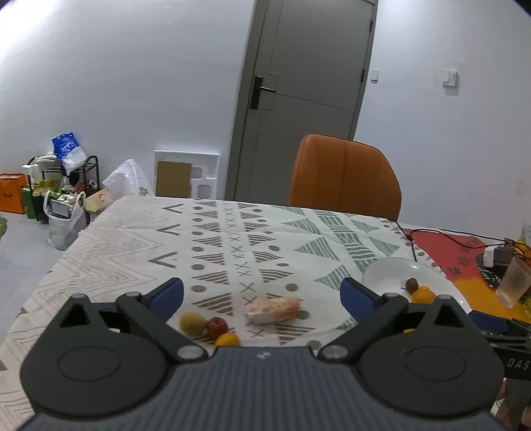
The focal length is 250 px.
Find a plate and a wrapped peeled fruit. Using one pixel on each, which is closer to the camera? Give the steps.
Plate: at (385, 272), depth ≈ 35.0 cm
Wrapped peeled fruit: at (274, 309), depth ≈ 26.5 cm
Depths: 26.5 < 35.0
Closer: wrapped peeled fruit
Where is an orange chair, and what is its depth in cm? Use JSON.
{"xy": [345, 176], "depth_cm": 84.3}
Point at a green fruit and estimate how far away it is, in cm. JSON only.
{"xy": [191, 323], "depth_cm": 22.9}
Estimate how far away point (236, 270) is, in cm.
33.5
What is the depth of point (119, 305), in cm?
7.9
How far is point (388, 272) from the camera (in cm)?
35.2
